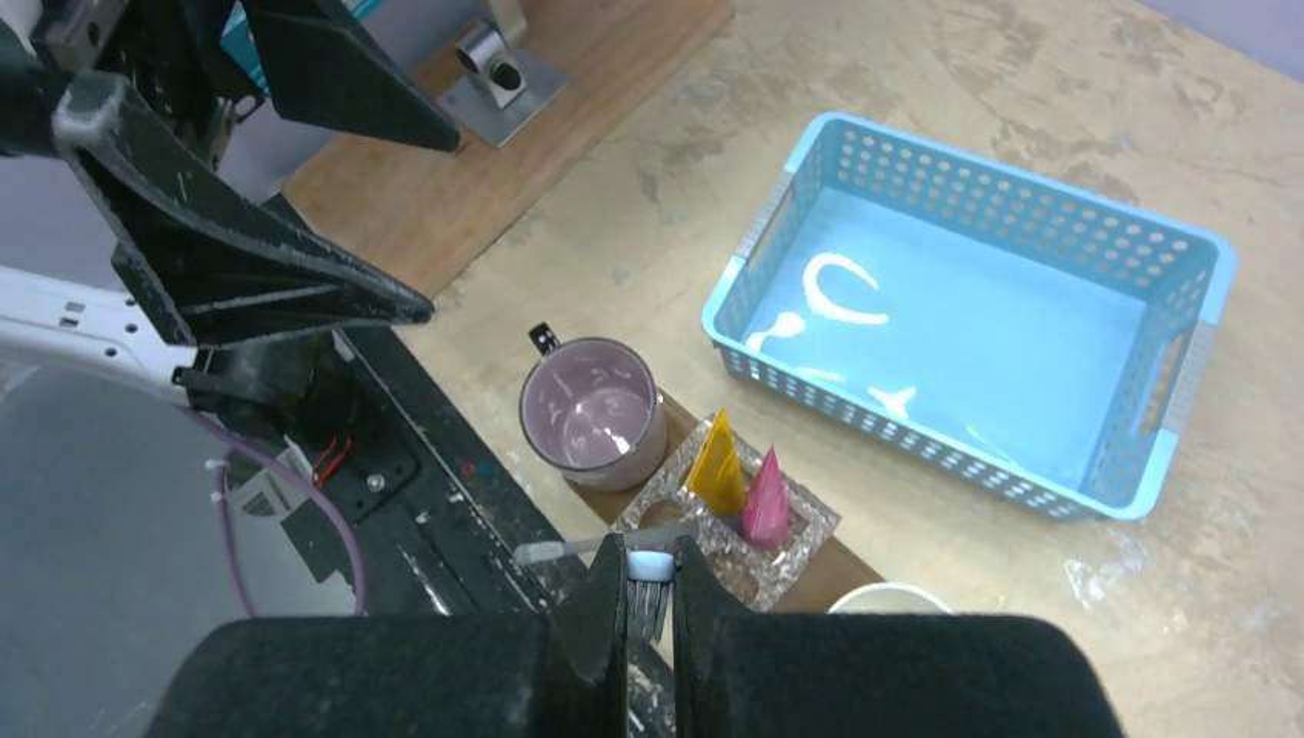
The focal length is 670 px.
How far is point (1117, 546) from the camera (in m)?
0.45
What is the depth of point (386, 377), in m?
0.59
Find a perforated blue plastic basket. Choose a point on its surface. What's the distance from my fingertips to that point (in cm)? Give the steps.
Where the fingertips would meet: pixel (653, 542), depth ≈ 14.6 cm
Perforated blue plastic basket: pixel (975, 308), depth ≈ 52.3 cm
Ahead = object depth − fingertip depth = 52.3 − 14.6 = 37.7 cm
Right of the fingertips ≈ 24.8 cm
Down from the fingertips ≈ -9.0 cm
Total distance = √(ahead² + right² + down²) = √(37.7² + 24.8² + (-9.0)²) = 46.0 cm
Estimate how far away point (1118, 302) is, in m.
0.51
